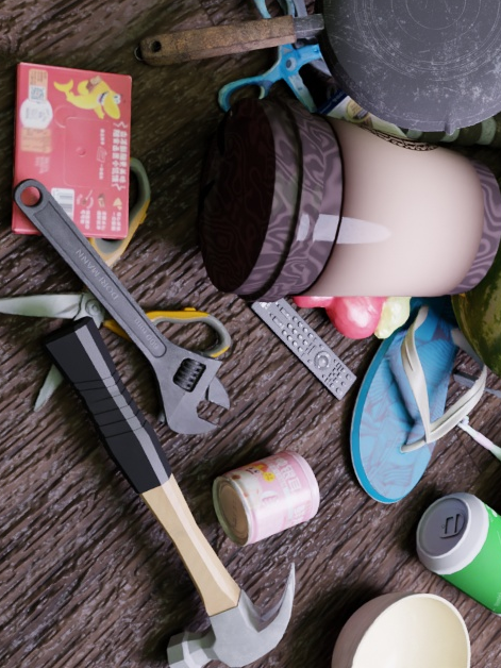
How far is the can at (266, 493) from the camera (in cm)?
88.1
